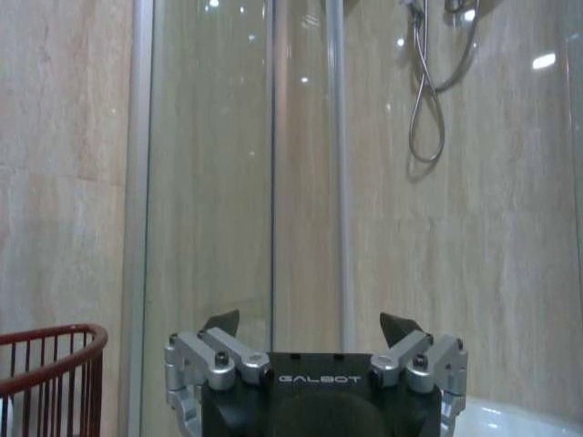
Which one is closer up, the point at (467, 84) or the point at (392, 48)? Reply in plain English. Of the point at (467, 84) and the point at (392, 48), the lower depth value goes to the point at (467, 84).
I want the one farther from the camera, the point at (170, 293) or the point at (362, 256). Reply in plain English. Of the pair the point at (170, 293) and the point at (362, 256), the one farther out is the point at (362, 256).
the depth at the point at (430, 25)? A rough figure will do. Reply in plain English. Seen from the camera, the point at (430, 25) lies at a depth of 113 centimeters.
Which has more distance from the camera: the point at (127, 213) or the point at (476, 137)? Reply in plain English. Of the point at (476, 137) and the point at (127, 213), the more distant from the viewpoint is the point at (476, 137).
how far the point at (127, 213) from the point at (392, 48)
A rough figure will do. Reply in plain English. In the real scene, the point at (127, 213) and the point at (392, 48) are separated by 108 centimeters, point to point.
